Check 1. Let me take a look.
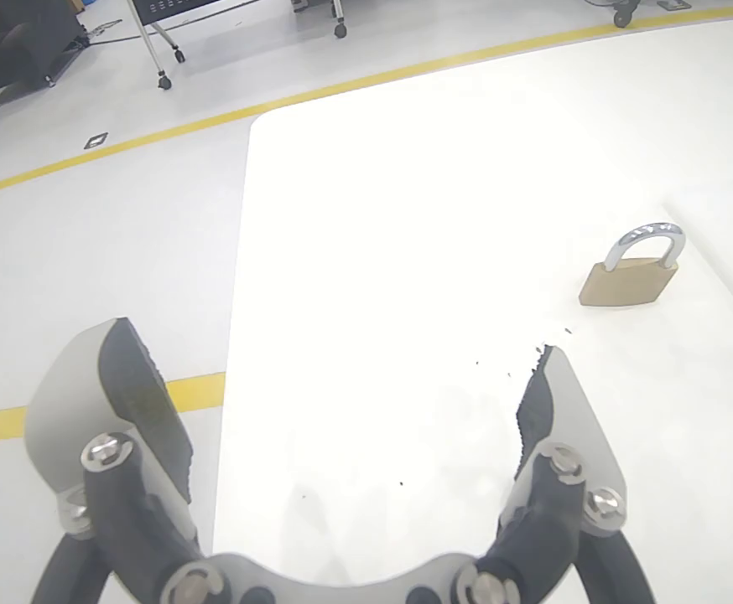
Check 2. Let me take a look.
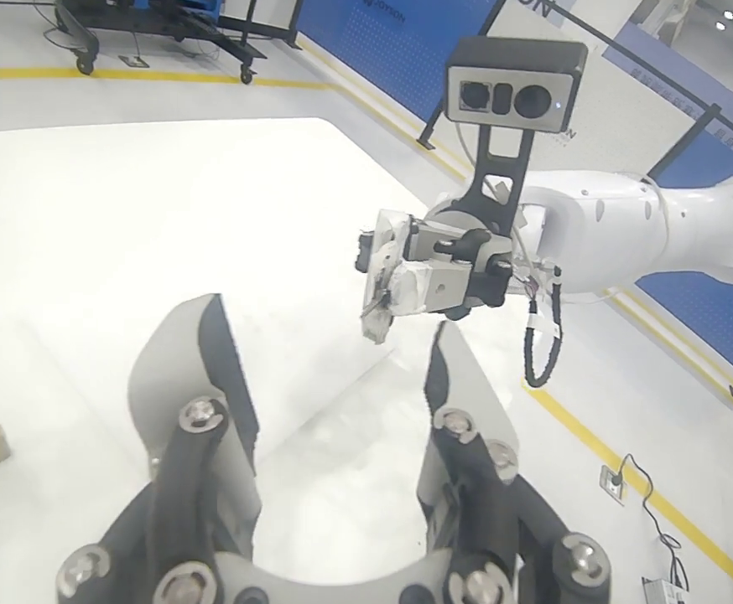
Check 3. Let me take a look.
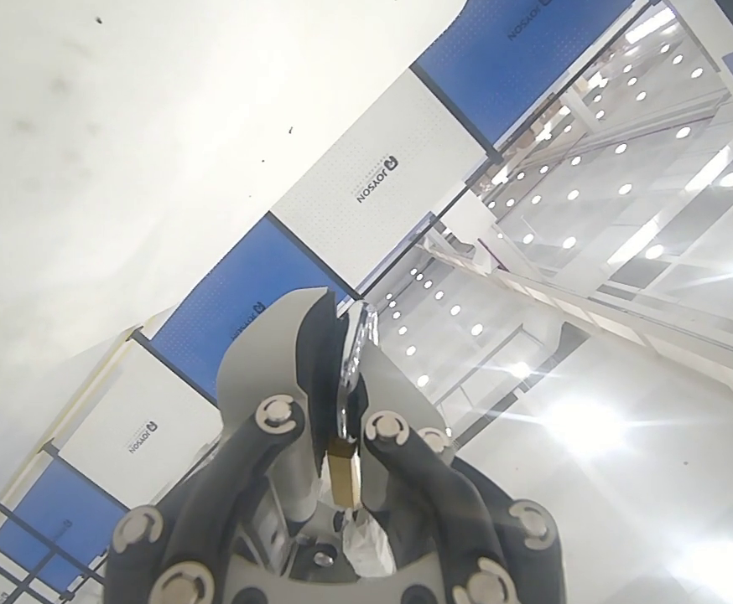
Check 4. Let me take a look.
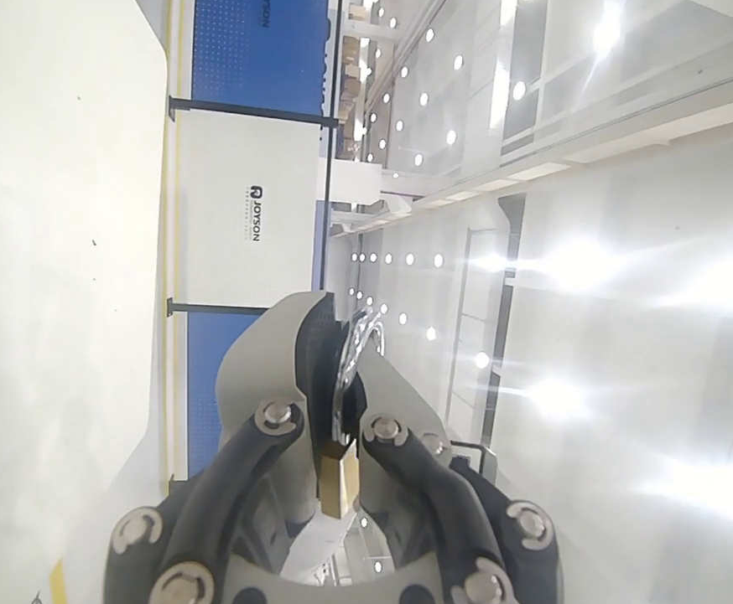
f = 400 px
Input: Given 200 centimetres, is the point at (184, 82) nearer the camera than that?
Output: No.
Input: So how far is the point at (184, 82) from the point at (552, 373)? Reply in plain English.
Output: approx 496.9 centimetres
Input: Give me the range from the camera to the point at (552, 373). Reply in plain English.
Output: Close to 512.4 centimetres.
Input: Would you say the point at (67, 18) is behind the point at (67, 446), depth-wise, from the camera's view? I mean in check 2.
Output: Yes.
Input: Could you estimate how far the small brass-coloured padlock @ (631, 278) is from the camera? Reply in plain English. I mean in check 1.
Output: I'd say 24.5 centimetres.
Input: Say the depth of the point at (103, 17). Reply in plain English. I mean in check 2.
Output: Roughly 192.5 centimetres.
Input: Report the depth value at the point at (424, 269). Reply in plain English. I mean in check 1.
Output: About 29.6 centimetres from the camera.
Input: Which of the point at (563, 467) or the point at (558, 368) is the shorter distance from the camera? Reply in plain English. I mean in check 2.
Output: The point at (563, 467), it seems.
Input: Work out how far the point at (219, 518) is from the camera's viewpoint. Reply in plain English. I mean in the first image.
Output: The depth is 21.5 centimetres.
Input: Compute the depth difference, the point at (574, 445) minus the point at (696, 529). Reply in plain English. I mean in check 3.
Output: Around 157.2 centimetres deeper.
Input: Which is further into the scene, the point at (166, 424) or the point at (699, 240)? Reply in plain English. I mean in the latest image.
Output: The point at (699, 240) lies farther out.
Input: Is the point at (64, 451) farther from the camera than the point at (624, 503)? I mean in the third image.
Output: No.
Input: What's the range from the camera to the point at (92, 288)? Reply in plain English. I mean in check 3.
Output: 27.5 centimetres.
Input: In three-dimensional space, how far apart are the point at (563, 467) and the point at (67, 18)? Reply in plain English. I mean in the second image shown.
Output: I'd say 295.2 centimetres.
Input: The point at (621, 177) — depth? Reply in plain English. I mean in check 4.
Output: Maybe 477.3 centimetres.
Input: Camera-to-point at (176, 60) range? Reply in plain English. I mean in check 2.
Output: Estimated at 236.7 centimetres.
